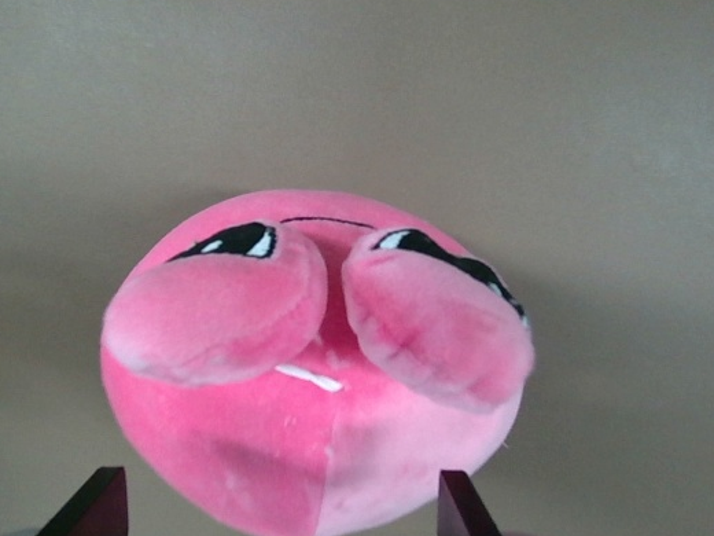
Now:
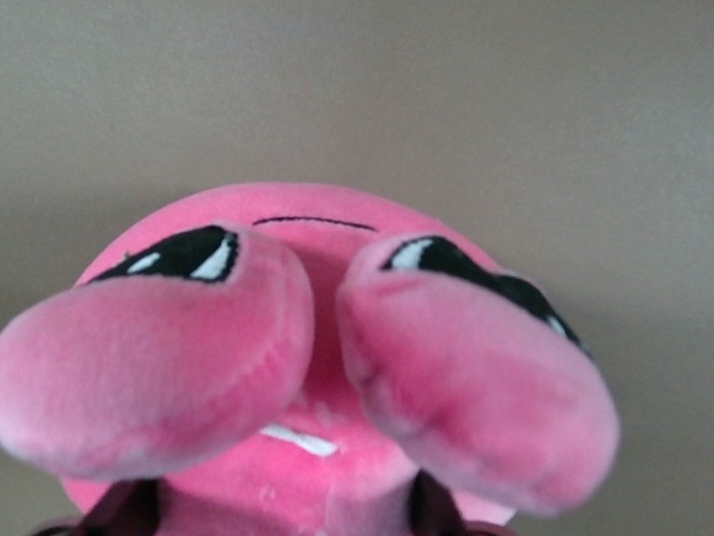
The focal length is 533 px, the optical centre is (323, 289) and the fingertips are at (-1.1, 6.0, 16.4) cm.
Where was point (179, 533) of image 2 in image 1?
[219, 458]
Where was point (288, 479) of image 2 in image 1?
[306, 408]
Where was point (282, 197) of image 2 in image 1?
[302, 201]
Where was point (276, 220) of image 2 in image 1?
[298, 219]
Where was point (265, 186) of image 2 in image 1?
[289, 192]
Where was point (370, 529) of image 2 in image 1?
[365, 450]
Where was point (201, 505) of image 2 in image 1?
[238, 433]
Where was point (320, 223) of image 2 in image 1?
[331, 222]
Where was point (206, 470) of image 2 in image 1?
[244, 404]
